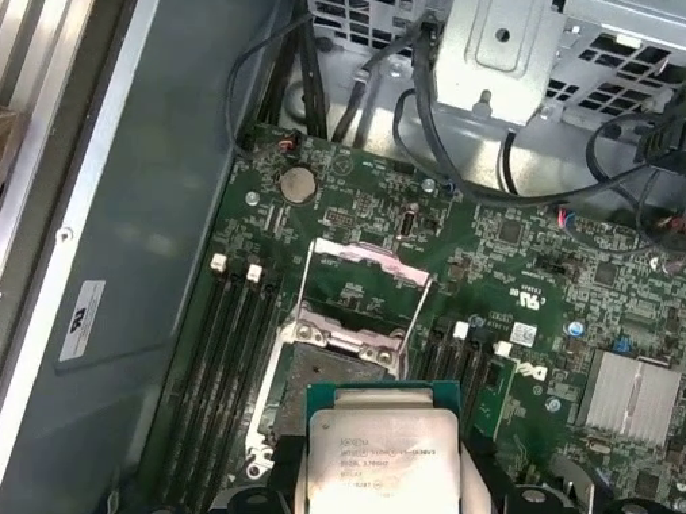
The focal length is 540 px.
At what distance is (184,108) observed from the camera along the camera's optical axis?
8.95 inches

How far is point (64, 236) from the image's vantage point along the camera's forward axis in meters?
0.160

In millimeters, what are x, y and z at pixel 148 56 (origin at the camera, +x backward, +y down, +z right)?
(-170, -64, -62)

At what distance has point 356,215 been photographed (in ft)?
1.004

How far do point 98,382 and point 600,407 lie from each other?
24.9 centimetres

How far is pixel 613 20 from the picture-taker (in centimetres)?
22.7

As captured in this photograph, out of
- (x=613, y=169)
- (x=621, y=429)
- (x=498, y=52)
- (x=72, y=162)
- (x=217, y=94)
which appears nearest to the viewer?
(x=72, y=162)

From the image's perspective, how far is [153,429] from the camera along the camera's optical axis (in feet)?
0.998

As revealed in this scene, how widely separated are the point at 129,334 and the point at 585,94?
26.7 centimetres

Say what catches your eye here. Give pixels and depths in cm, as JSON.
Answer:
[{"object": "finned heatsink", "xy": [635, 392], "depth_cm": 28.5}, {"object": "cpu cover", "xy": [364, 273], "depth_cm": 30.4}]

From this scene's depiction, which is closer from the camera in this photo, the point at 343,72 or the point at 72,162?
the point at 72,162

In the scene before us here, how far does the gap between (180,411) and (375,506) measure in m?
0.180

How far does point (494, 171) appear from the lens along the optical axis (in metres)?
0.318

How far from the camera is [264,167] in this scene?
1.017 ft

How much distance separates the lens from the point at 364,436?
0.154 meters

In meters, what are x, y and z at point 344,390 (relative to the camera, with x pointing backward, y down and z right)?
(-0.158, 0.039, 0.000)

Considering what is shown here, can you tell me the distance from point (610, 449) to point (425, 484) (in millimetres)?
192

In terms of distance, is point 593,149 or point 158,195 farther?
point 593,149
